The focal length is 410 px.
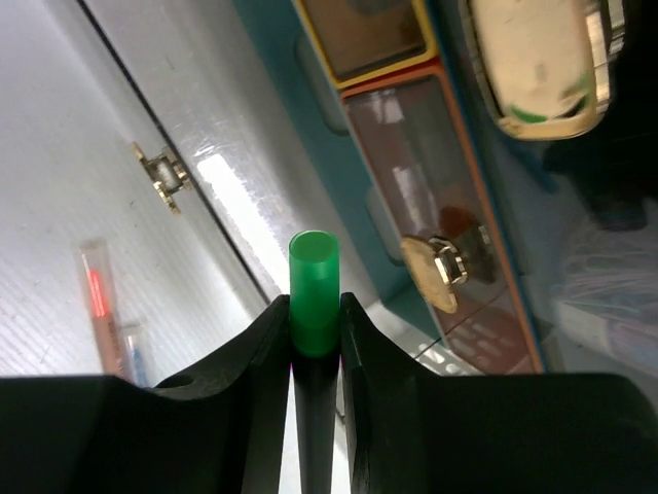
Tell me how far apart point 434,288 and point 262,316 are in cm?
9.1

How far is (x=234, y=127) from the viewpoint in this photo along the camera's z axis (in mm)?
246

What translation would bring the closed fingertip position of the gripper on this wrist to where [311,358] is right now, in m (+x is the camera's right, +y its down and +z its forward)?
(-0.001, 0.015, -0.021)

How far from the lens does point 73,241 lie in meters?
0.22

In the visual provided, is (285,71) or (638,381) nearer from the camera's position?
(638,381)

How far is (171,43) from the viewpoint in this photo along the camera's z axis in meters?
0.22

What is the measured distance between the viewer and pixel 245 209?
260 mm

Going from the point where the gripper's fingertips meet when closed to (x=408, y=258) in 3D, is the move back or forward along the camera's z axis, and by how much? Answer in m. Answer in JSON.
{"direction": "forward", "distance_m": 0.036}

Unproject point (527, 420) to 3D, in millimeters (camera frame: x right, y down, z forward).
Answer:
(15, 13, 31)

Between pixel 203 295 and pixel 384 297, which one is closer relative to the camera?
pixel 203 295

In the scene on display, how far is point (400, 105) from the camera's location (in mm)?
146

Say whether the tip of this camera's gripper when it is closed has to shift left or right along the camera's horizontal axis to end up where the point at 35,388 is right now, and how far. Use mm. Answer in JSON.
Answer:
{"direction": "left", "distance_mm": 19}

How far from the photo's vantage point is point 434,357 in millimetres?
299

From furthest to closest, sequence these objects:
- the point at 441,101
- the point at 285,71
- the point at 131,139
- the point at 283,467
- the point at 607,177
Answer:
1. the point at 283,467
2. the point at 285,71
3. the point at 131,139
4. the point at 441,101
5. the point at 607,177

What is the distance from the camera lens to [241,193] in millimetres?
257

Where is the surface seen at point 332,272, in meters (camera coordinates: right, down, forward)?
(0.000, 0.007, 0.119)

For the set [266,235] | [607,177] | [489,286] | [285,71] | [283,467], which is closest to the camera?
[607,177]

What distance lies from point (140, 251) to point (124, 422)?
0.22 metres

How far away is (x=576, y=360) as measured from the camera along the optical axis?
148mm

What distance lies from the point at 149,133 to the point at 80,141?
0.04m

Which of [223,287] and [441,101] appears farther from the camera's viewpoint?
[223,287]

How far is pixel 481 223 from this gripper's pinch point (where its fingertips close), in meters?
0.07

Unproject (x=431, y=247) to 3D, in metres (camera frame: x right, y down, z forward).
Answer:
(0.041, -0.001, 0.168)

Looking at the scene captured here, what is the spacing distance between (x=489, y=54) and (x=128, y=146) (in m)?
0.20

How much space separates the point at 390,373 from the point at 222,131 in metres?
0.21

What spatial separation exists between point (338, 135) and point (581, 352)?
0.19 metres

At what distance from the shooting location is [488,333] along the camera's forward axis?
0.19 meters
